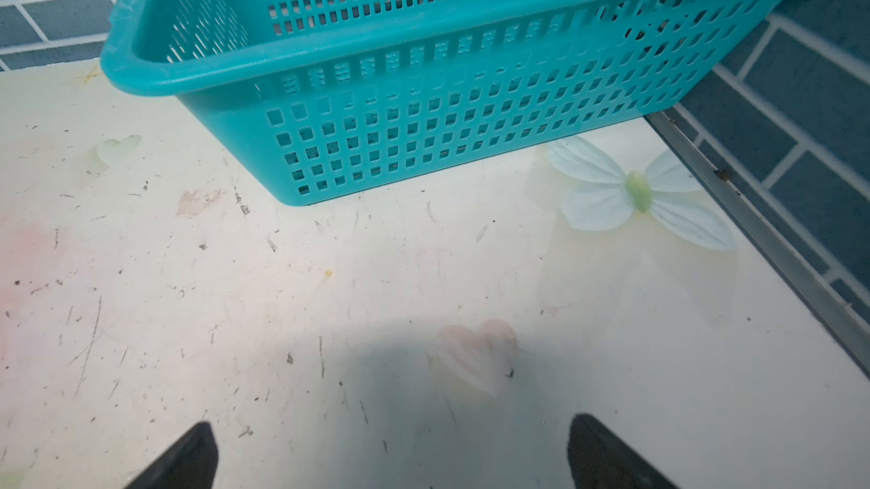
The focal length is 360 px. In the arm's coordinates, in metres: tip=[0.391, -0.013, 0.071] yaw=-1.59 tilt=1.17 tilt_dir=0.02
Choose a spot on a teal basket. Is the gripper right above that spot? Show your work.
Teal basket: pixel (381, 42)
Where the gripper would land: (397, 470)
Gap right in the image ≈ 0.002 m
Gap up in the image ≈ 0.107 m
Image right, in the arm's axes = (cos(yaw), sin(yaw)) = (cos(-1.59), sin(-1.59)) = (-0.019, -1.000)
Image up, in the arm's axes = (-sin(yaw), cos(yaw)) = (1.000, -0.019)
Move = gap right * image right + gap up * image up = 0.002 * (-0.019, -1.000) + 0.107 * (1.000, -0.019) = (0.107, -0.004) m
Target = tip + move = (0.391, -0.013) + (0.107, -0.004) = (0.498, -0.017) m
Distance to move = sqrt(0.107^2 + (-0.004)^2) = 0.107 m
Lined up (within 0.02 m)? 0.107 >= 0.02, so no
